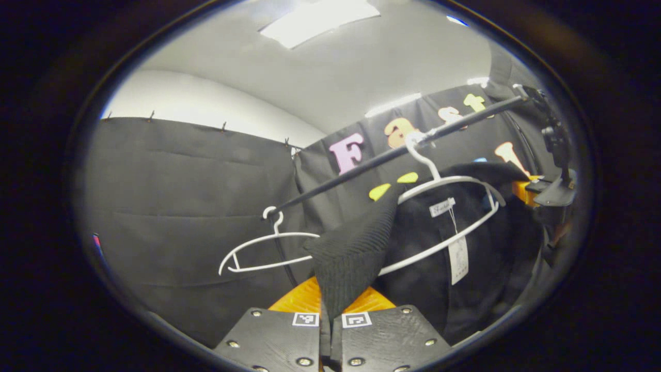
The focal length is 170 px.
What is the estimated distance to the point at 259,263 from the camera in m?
0.77

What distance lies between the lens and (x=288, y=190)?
3.991 feet

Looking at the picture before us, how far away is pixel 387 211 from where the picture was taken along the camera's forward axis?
0.18 m

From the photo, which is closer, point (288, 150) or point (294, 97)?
point (288, 150)

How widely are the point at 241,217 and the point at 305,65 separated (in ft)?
6.92

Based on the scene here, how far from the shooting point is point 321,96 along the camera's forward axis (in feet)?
7.05

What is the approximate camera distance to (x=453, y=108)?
2.455 ft

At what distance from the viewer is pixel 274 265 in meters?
0.42

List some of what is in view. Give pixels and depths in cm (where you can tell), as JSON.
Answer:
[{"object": "rail", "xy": [361, 168], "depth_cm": 29.6}, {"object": "black garment", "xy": [420, 231], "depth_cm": 21.2}, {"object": "white hanger", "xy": [454, 181]}]

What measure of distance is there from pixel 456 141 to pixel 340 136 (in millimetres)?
881

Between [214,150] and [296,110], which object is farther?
[296,110]

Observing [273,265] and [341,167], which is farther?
[341,167]

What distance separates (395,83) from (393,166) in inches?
79.10

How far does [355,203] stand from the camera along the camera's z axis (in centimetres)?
105.5

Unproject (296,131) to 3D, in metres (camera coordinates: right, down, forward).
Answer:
(-0.466, -0.899, 2.138)

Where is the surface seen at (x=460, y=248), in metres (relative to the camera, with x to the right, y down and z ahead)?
(0.214, 0.113, 0.191)

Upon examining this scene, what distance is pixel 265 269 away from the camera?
0.79 meters

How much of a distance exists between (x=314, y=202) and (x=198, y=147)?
0.95m
